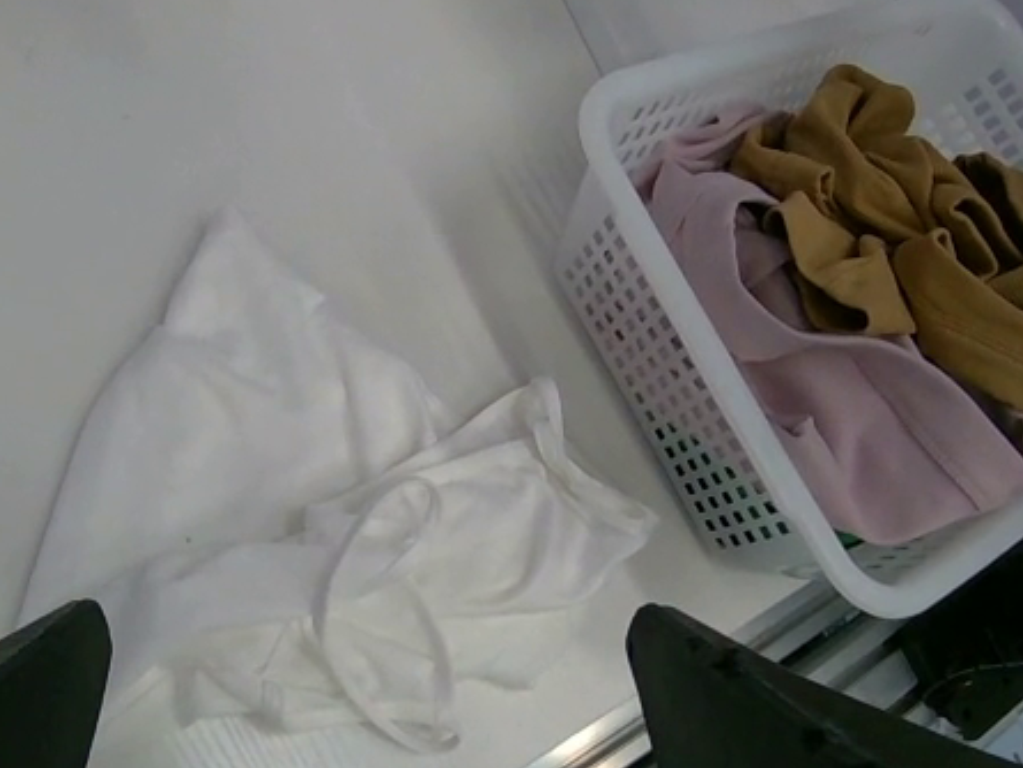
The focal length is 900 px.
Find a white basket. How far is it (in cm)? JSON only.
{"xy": [989, 95], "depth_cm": 53.7}
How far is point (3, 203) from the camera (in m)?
0.385
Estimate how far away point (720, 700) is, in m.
0.110
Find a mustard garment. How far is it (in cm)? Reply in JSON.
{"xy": [922, 244], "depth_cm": 38.0}
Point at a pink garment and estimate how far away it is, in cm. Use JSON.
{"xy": [897, 451], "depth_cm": 37.0}
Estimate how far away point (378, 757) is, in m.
0.377
